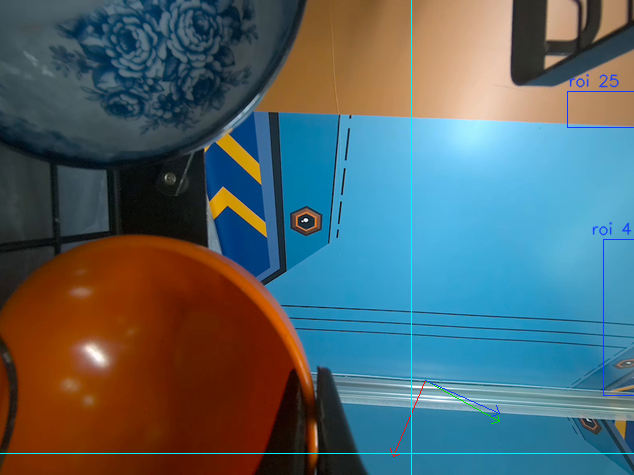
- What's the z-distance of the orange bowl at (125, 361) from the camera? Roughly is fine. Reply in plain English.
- The camera sees the orange bowl at (125, 361) at a depth of 112 millimetres.
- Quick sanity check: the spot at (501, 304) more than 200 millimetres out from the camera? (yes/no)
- Yes
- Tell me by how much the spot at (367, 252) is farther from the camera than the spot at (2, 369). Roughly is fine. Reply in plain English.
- From the camera, the spot at (367, 252) is more distant than the spot at (2, 369) by 319 millimetres.
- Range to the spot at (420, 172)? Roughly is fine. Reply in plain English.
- From where the picture was taken, the spot at (420, 172) is about 316 millimetres away.
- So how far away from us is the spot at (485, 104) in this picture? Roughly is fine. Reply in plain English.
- The distance from the camera to the spot at (485, 104) is 265 millimetres.
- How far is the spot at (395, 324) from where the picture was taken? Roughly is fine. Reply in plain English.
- The spot at (395, 324) sits 519 millimetres from the camera.
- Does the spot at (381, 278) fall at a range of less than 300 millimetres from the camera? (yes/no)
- No
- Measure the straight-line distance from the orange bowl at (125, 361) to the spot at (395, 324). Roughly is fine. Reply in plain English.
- In the real scene, the orange bowl at (125, 361) and the spot at (395, 324) are separated by 480 millimetres, point to point.
